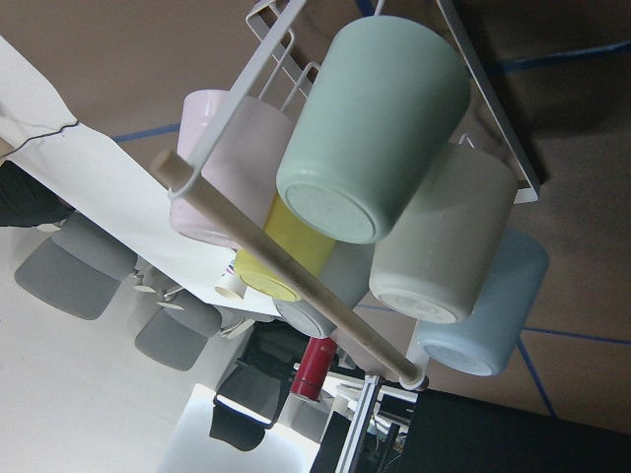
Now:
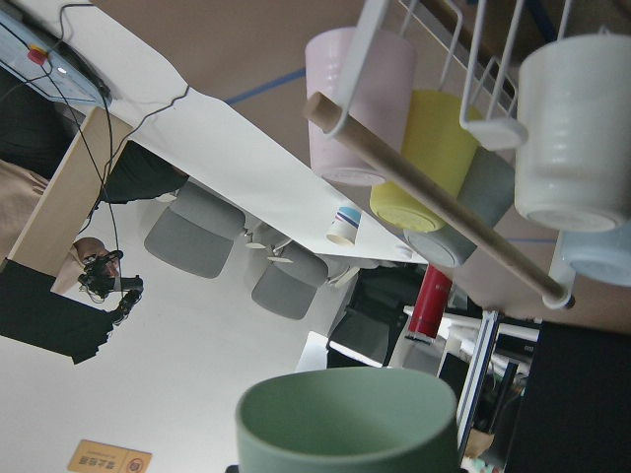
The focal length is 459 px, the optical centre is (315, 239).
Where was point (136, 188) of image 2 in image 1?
[10, 214]
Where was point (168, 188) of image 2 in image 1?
[49, 218]
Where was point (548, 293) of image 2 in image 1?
[404, 374]
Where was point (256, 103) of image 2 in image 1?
[146, 146]
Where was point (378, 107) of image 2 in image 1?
[245, 172]
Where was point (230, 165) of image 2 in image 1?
[120, 202]
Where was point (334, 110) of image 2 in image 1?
[184, 171]
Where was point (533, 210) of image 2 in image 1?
[385, 292]
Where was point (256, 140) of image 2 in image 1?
[150, 181]
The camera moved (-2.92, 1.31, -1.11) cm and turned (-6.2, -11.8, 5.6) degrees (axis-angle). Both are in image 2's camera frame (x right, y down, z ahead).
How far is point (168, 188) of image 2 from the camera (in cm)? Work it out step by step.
Same point in image 1: (49, 218)
Lens distortion: small
With the camera's turn undone = (49, 218) rotated by (6.2, 11.8, -5.6) degrees = (159, 192)
Shift in x = 159 - 168 = -9 px, too small to triangulate
Depth ~ 142.9 cm
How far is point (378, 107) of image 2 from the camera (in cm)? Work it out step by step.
Same point in image 1: (245, 172)
Lens distortion: small
With the camera's turn undone = (245, 172) rotated by (6.2, 11.8, -5.6) degrees = (331, 124)
Shift in x = 331 - 378 = -47 px
Pixels from centre = 331 - 315 = 16 px
Depth = (focal length * move right - pixels from centre * move ahead) / shift = (459 * (-2.92) - 16 * (-1.11)) / (-47) = (-1340.28 - (-17.76)) / (-47) = -1322.52 / (-47) = 28.1 cm
